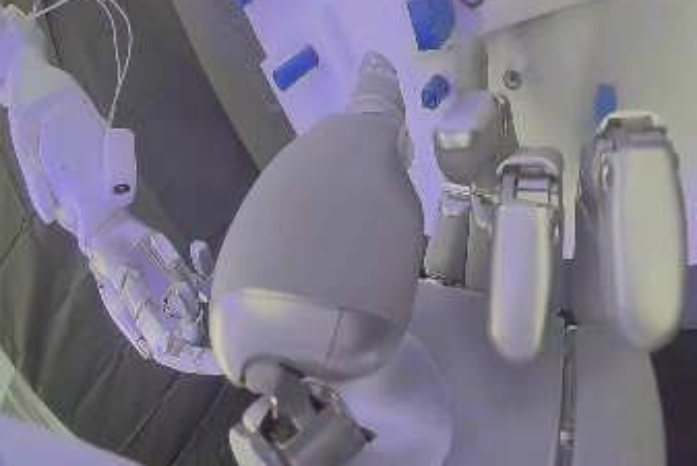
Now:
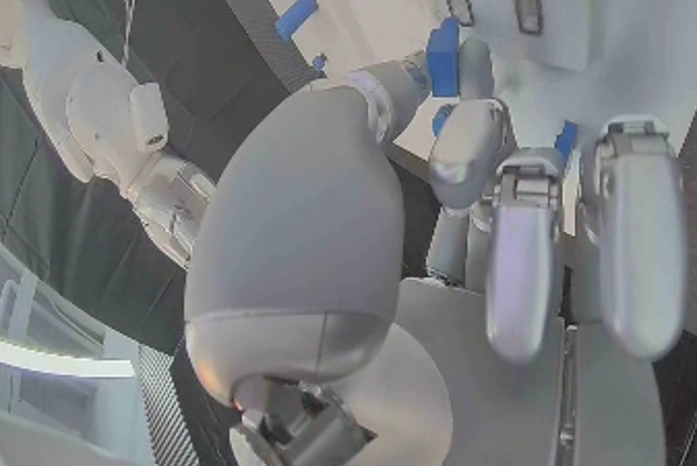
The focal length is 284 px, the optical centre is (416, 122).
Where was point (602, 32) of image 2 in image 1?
out of view
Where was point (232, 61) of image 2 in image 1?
[229, 187]
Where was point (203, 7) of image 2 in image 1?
[201, 129]
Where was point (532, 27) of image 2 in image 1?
out of view
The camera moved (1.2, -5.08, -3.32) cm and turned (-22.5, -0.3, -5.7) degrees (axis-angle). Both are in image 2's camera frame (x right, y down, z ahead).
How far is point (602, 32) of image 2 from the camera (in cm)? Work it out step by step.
Match in image 1: out of view, so can't triangulate
Depth ≈ 9.8 cm
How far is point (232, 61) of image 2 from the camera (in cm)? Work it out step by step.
Match in image 1: (229, 187)
Lens distortion: too large to triangulate
Depth ≈ 94.4 cm
